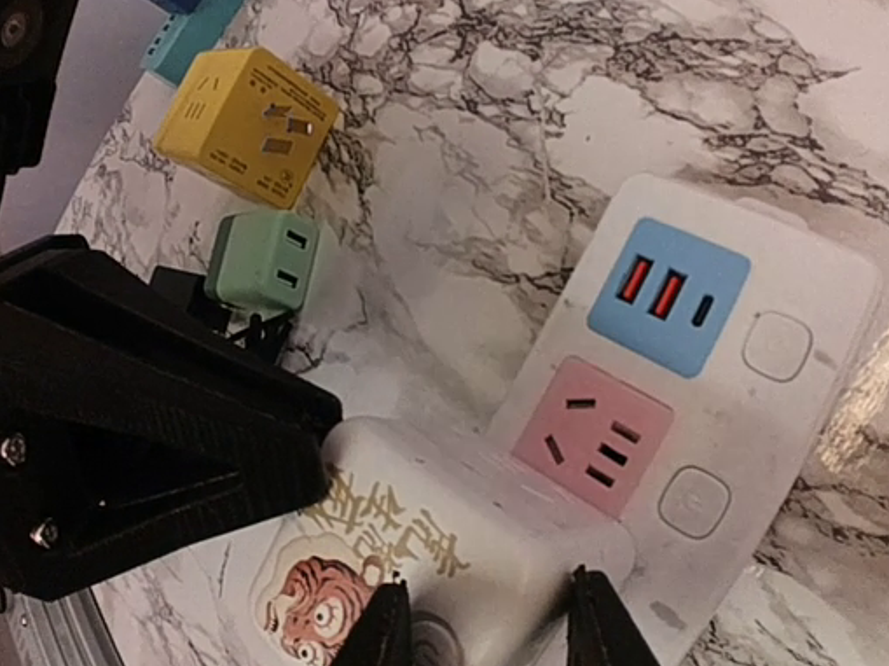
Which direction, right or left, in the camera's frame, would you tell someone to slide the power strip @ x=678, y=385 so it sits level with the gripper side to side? Left
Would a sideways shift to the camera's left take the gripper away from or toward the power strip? Away from
